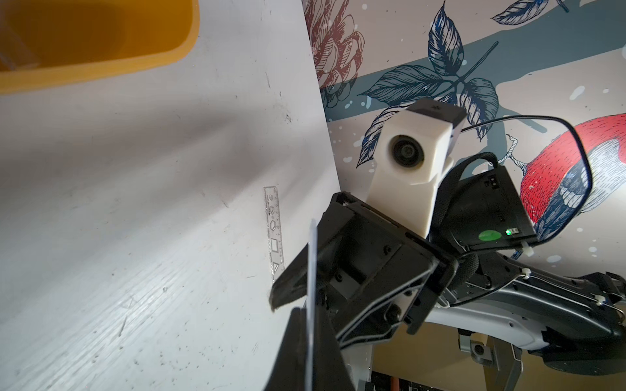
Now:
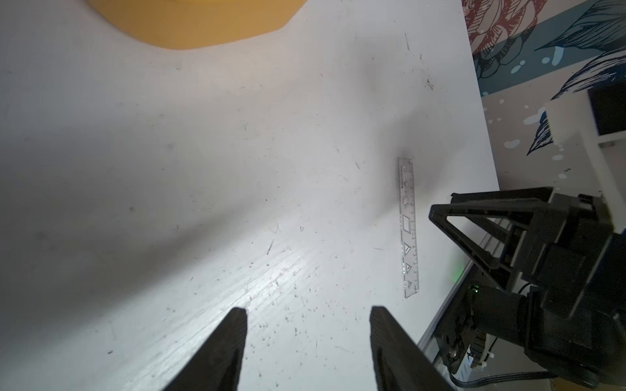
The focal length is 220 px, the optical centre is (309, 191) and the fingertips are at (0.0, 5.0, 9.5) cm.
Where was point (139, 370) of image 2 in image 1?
out of view
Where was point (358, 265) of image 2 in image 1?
[231, 300]
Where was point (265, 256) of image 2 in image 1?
[116, 338]
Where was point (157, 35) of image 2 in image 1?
out of view
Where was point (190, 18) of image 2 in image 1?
out of view
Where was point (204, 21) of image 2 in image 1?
out of view
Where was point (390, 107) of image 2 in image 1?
[255, 142]
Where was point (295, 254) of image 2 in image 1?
[158, 319]
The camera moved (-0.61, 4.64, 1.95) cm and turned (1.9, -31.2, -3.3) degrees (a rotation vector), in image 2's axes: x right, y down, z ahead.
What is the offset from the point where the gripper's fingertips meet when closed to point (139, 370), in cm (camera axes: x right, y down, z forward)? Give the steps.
Same point in image 1: out of view, so can't triangulate
Estimated depth ≈ 12.6 cm
Right of the camera ≈ -9.8 cm
Down from the camera ≈ 9.7 cm
From the fingertips = (right, down, depth) - fingertips = (-9.8, 9.7, 12.6) - (0.0, 5.0, 9.5) = (-9.8, 4.7, 3.1) cm
Between the fingers? no
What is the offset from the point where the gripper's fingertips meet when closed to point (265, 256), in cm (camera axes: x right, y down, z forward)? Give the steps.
Same point in image 1: (116, 338)
Lens distortion: small
Without the rotation = (116, 338) rotated by (-1.9, 31.2, 3.3) degrees = (262, 305)
Shift in y = 305 - 256 = 49 px
Pixels from centre = 305 - 191 = 114 px
Depth = (focal length * move down - pixels from centre * move ahead) / shift = (220 * 4.64 - 114 * 1.95) / 49 = (1020.8 - 222.3) / 49 = 798.5 / 49 = 16.3 cm
Right of the camera ≈ -3.3 cm
Down from the camera ≈ 4.5 cm
From the fingertips = (right, down, depth) - fingertips = (-3.3, 4.5, 16.3) - (0.0, 5.0, 9.5) = (-3.3, -0.5, 6.8) cm
Between the fingers? no
